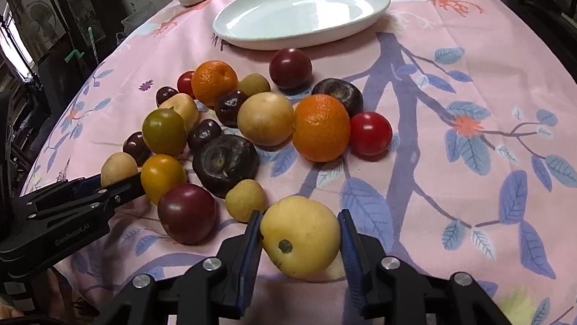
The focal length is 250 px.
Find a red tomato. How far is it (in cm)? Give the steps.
Position in the image: (371, 132)
Opposite edges: (371, 112), (371, 156)
Apparent span = 156 − 112 = 44 px
Real span ≈ 3.0 cm
Distance = focal length × real span ÷ apparent span = 250 × 3.0 ÷ 44 = 17.0 cm
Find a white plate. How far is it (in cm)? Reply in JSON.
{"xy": [306, 12], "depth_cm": 32.9}
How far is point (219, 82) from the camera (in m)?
0.215
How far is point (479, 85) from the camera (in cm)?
19.2
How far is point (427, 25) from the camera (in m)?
0.268
